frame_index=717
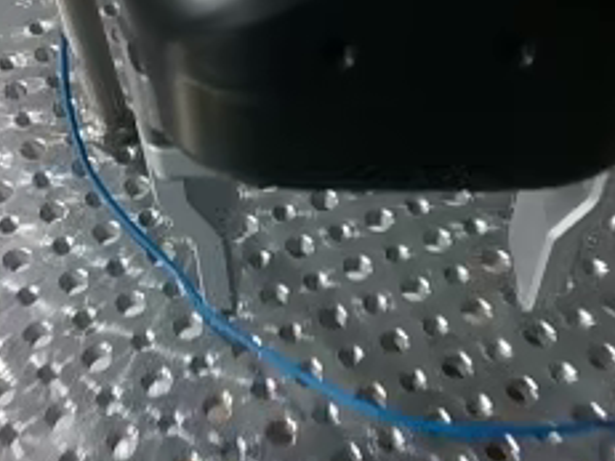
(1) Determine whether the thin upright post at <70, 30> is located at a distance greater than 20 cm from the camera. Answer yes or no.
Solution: Yes.
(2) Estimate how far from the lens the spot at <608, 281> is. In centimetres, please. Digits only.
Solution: 25.7
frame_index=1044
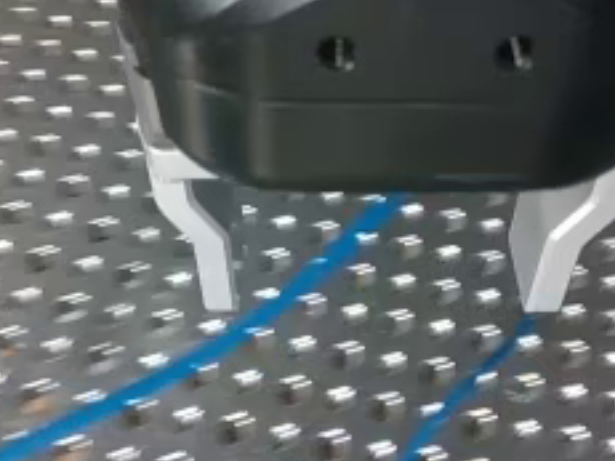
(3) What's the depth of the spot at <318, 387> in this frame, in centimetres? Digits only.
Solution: 24.0
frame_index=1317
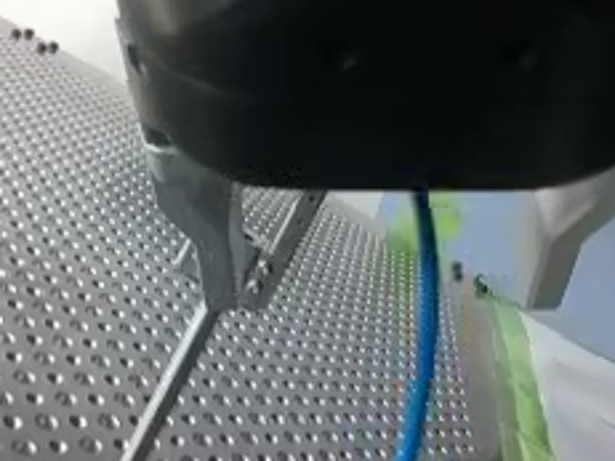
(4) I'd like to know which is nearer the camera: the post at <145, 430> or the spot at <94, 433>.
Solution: post at <145, 430>
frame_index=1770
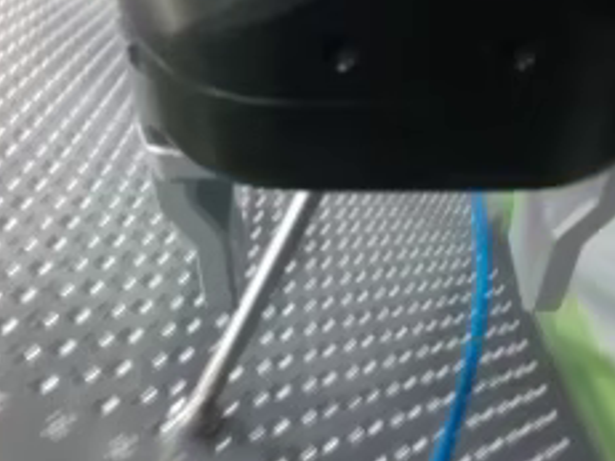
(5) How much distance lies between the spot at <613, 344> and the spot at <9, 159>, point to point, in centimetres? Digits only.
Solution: 36.8
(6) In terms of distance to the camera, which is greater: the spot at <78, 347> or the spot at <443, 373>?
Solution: spot at <443, 373>
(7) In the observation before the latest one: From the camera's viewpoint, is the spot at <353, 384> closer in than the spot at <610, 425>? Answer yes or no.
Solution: Yes.
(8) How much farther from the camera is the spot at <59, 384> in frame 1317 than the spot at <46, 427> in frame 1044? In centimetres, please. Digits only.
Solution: 12.9
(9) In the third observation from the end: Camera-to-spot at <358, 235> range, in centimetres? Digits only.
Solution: 27.0
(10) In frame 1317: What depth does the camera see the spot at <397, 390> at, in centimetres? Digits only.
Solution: 52.1
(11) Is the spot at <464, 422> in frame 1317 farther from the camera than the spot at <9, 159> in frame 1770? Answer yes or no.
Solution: Yes.
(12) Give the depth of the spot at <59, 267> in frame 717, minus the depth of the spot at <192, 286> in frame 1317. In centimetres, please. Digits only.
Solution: -25.0
